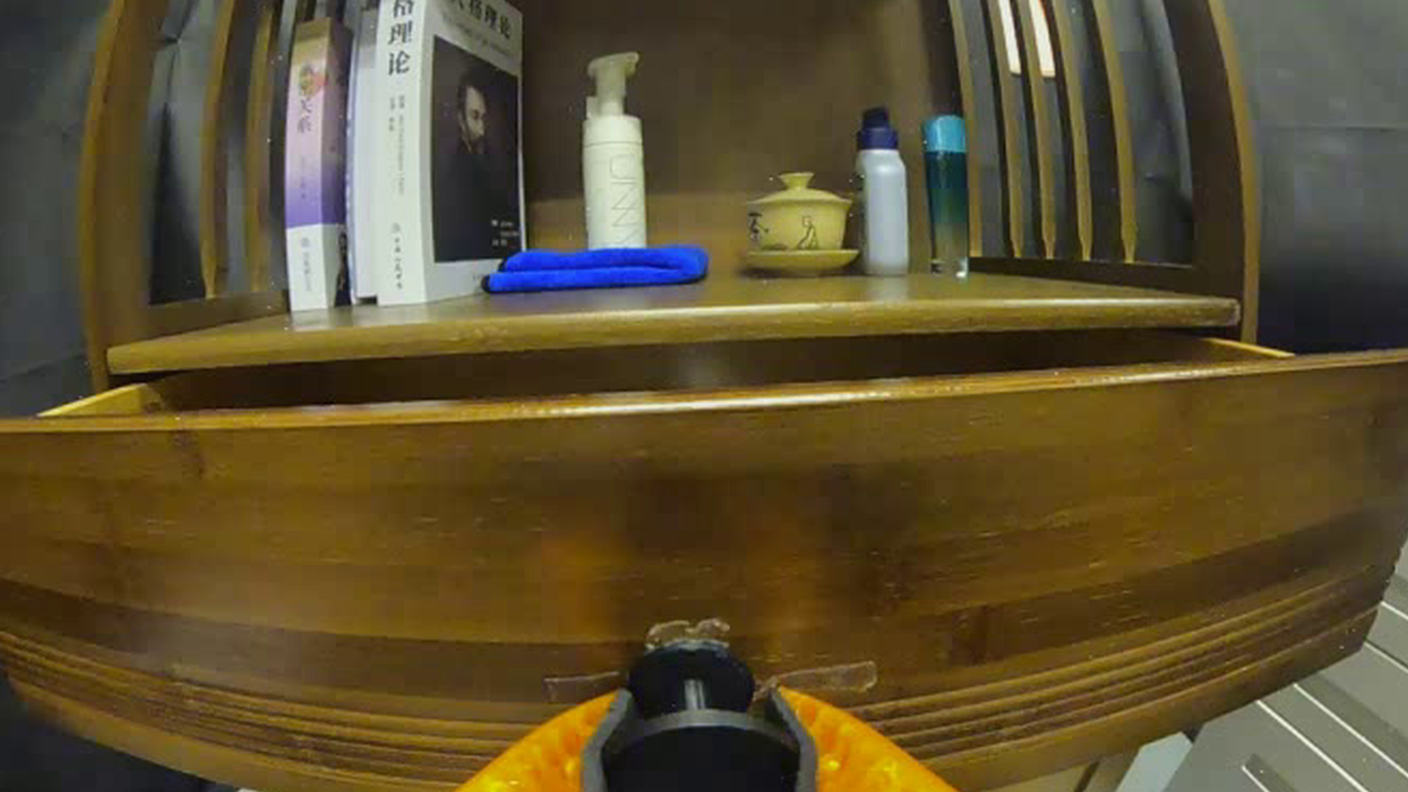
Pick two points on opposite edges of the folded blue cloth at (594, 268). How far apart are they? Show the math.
True size ≈ 14.1 cm
Opposite edges: (490, 274), (706, 262)
Size in the image = √((706 - 490)² + (274 - 262)²) = 216 px
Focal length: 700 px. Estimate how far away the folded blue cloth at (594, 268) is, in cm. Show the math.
Depth = focal length × true size / size in the image = 700 × 14.1 / 216 = 45.7 cm
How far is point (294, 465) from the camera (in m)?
0.131
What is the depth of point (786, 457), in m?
0.134
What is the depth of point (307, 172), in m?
0.392
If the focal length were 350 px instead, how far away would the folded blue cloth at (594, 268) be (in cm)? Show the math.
Depth = focal length × true size / size in the image = 350 × 14.1 / 216 = 22.8 cm
